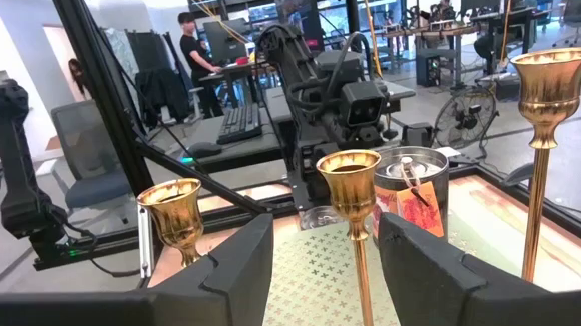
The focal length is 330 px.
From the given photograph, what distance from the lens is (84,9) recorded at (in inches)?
22.46

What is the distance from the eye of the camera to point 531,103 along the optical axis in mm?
152

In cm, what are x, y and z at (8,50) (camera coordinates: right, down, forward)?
(-357.1, -142.8, 419.8)

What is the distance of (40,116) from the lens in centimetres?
446.6

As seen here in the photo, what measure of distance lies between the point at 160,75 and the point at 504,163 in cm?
362.4

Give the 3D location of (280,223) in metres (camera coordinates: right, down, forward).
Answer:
(-0.021, 0.134, 0.716)

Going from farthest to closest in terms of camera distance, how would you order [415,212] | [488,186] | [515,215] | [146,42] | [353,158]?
[146,42] → [488,186] → [515,215] → [415,212] → [353,158]

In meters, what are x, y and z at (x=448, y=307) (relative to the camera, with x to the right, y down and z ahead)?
(0.032, 0.029, 0.064)

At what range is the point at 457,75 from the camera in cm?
461.1

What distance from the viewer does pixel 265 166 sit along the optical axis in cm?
108.2

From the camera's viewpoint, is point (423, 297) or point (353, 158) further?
point (353, 158)

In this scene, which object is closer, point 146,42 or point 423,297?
point 423,297

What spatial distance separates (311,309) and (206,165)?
63.9 cm

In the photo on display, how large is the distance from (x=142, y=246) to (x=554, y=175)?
266.6 centimetres

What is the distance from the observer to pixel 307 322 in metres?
0.459

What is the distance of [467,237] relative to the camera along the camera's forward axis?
1.830 ft

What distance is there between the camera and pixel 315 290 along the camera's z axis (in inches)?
20.26

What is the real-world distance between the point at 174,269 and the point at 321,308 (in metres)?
0.316

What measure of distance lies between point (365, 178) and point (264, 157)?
2.827ft

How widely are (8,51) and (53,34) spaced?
0.728 meters

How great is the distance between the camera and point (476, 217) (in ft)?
1.977

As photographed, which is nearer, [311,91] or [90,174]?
[311,91]

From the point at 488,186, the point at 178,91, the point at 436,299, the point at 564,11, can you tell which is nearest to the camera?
the point at 436,299
